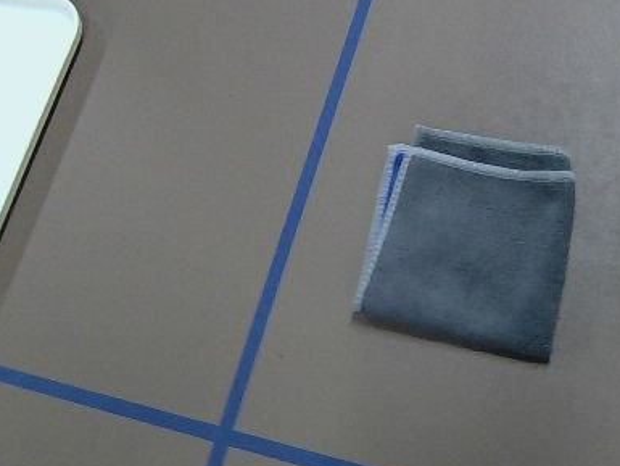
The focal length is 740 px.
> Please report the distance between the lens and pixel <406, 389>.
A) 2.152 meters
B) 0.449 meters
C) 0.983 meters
B) 0.449 meters
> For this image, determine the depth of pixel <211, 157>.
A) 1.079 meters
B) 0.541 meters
B) 0.541 meters
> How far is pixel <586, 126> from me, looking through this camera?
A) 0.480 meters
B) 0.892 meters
A) 0.480 meters
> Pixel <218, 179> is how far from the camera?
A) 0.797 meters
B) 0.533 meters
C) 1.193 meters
B) 0.533 meters
